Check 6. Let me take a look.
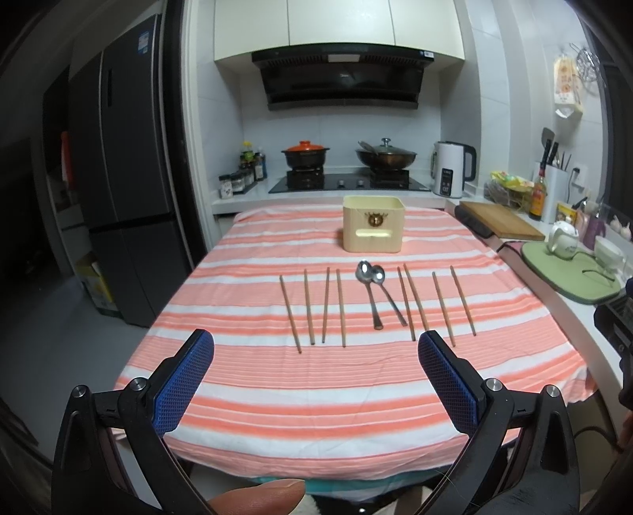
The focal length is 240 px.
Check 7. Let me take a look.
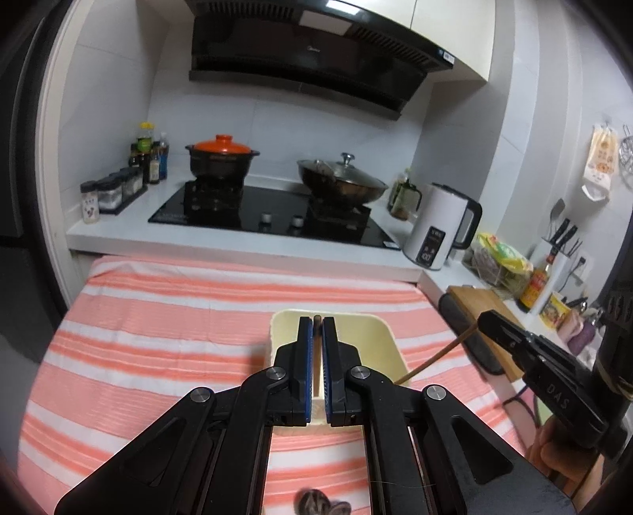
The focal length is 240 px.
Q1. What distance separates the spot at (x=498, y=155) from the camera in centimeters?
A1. 61.3cm

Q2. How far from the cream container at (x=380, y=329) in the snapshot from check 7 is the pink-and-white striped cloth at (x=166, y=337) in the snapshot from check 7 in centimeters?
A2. 34.6cm

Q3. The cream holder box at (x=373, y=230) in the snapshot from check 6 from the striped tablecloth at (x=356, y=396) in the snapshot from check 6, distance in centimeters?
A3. 43.0cm

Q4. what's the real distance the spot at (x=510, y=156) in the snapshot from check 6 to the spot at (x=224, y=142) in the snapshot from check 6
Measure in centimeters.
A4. 147.9cm

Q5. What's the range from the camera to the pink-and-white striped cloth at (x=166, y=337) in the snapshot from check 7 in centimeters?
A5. 34.5cm

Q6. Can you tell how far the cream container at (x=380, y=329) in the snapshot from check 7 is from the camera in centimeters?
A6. 33.2cm

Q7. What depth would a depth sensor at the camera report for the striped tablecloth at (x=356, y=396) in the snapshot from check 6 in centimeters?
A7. 29.0cm

